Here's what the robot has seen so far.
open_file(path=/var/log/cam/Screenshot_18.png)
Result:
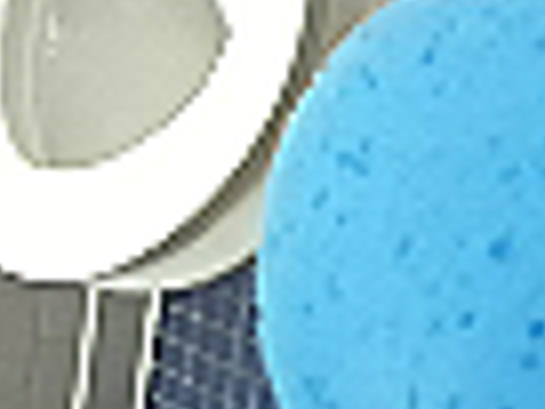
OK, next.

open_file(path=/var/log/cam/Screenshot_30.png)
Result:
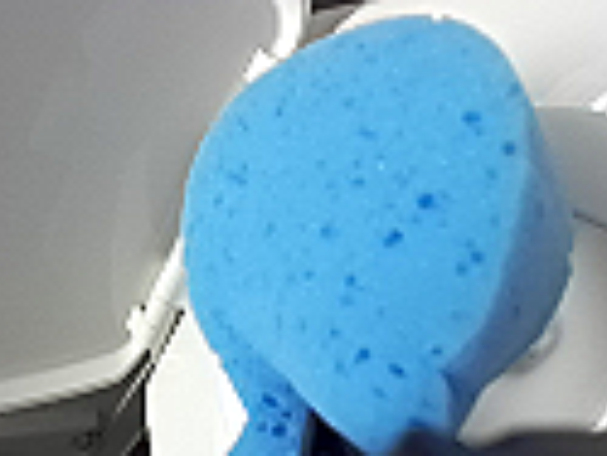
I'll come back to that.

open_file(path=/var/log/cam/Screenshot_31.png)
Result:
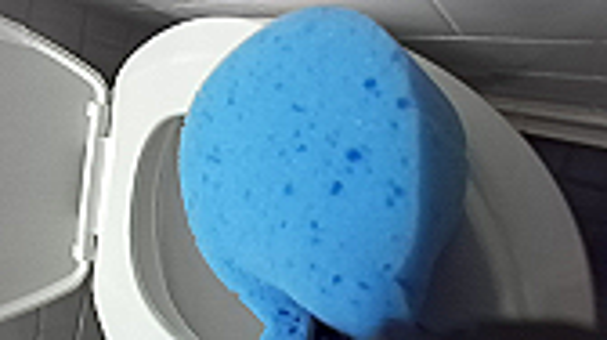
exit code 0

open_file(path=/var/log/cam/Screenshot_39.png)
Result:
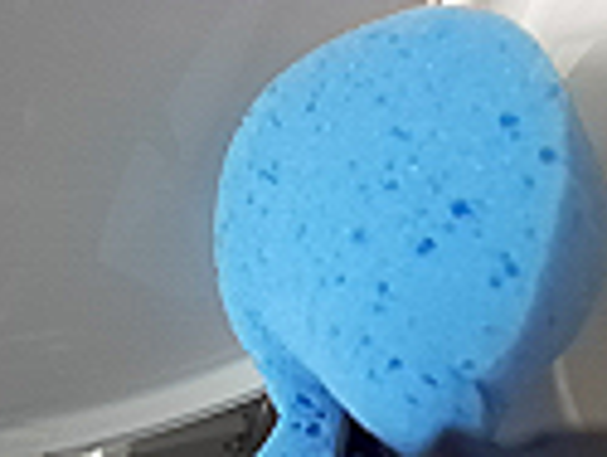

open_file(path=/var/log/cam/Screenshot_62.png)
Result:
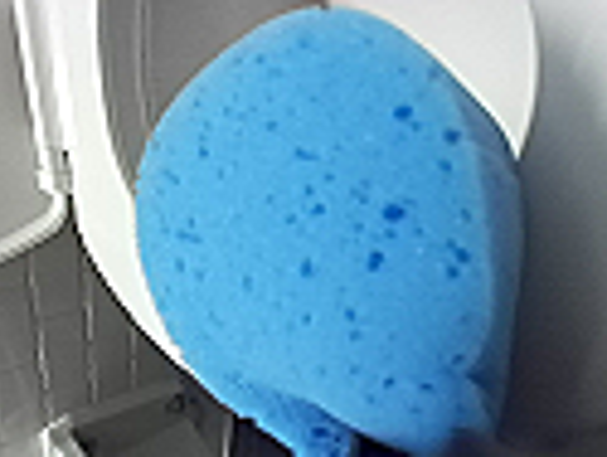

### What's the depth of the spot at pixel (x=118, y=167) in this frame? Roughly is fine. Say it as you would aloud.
thirty-four centimetres

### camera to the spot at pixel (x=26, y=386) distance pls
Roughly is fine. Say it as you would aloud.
seventy-eight centimetres

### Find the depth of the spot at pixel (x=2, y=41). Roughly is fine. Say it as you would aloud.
thirty-six centimetres

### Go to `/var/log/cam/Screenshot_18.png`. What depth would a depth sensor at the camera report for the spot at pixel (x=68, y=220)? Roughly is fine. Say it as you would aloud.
fifty-three centimetres

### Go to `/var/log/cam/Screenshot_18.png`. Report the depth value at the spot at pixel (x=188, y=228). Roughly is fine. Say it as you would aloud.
forty-five centimetres

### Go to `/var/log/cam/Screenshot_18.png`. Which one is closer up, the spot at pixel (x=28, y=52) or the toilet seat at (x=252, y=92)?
the toilet seat at (x=252, y=92)

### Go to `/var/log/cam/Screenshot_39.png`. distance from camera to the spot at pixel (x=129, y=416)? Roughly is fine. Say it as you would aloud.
twenty centimetres

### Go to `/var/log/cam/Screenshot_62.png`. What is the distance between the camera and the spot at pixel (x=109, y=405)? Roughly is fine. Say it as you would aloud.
ninety-one centimetres

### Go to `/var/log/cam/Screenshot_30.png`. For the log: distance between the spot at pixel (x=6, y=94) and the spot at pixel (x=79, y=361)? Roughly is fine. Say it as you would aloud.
eighteen centimetres

